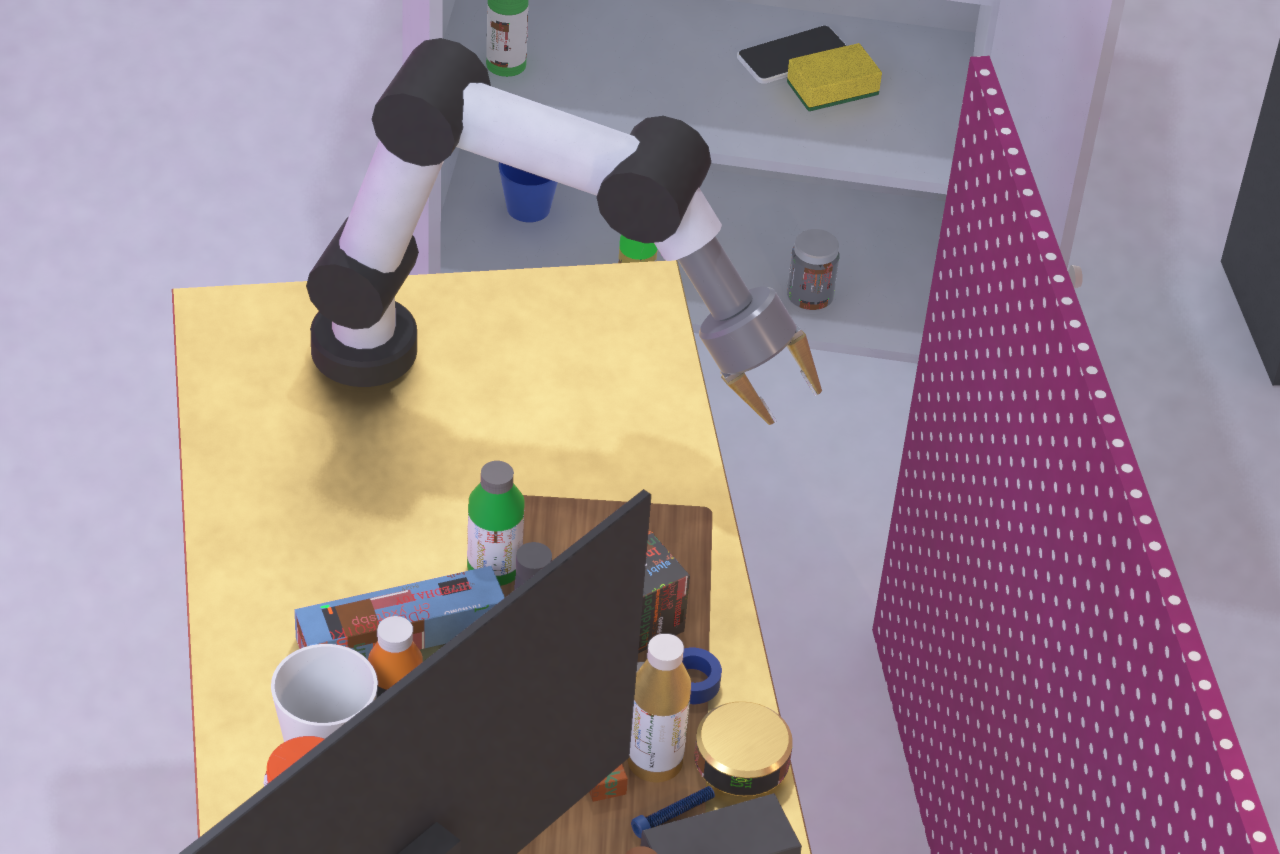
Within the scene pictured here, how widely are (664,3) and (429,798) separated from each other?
76.56 inches

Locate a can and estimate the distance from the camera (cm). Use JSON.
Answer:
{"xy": [743, 748], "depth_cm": 255.4}

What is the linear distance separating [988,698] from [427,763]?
3.400 ft

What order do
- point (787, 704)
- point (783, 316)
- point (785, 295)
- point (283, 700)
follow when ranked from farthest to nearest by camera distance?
point (785, 295)
point (787, 704)
point (783, 316)
point (283, 700)

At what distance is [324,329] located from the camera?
2897 mm

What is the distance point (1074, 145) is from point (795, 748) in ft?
2.556

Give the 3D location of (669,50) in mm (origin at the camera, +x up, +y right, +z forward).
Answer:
(494, 39, 3824)

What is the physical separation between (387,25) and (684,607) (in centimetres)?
188.4

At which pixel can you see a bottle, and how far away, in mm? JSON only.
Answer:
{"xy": [495, 522], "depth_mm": 2654}

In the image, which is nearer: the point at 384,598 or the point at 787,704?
the point at 384,598

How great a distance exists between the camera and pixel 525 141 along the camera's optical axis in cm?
264.5

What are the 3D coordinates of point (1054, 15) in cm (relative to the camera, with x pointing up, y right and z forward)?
(45.6, 46.0, 323.4)

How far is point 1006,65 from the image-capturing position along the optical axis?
3.444 metres

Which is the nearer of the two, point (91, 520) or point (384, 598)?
point (384, 598)

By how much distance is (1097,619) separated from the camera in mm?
2615

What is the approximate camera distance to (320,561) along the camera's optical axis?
272.7cm

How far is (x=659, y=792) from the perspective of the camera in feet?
8.394

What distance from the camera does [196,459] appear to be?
281.1cm

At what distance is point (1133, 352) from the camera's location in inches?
154.55
